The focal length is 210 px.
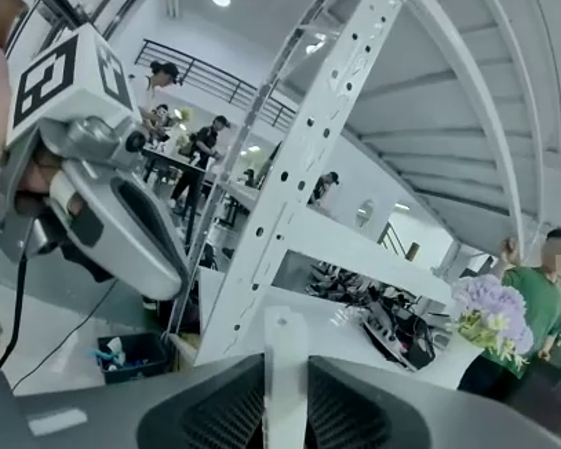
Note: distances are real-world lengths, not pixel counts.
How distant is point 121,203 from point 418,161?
3.318ft

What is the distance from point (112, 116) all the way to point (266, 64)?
6.181 m

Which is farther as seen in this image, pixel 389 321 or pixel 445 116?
pixel 389 321

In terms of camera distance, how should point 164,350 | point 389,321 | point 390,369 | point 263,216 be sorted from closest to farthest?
1. point 263,216
2. point 390,369
3. point 164,350
4. point 389,321

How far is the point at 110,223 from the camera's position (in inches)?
3.84

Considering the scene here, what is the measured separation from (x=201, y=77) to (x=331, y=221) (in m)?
6.169

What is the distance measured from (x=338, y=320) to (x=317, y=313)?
116 millimetres

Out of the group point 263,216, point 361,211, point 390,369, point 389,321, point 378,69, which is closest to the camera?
point 263,216

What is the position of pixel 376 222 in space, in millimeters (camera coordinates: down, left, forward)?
(-69, -1772, 3634)

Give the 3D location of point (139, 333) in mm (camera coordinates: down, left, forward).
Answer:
(454, 617, 728)

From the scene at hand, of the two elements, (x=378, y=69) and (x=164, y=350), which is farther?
(x=164, y=350)

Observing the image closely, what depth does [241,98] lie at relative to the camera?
511.1 centimetres

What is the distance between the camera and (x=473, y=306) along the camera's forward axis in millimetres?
206

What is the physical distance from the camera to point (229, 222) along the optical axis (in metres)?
3.572

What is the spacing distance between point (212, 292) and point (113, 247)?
621 mm

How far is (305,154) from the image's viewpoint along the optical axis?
20.9 centimetres

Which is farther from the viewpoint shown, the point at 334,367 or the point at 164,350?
the point at 164,350

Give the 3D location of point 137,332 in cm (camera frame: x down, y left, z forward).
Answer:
(45.7, 64.2, 74.1)

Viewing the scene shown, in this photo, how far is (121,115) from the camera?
0.126 meters

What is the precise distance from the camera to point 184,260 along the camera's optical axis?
0.457 ft

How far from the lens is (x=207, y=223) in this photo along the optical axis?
758mm

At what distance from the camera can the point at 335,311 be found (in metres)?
0.963

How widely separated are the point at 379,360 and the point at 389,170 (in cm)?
89.6
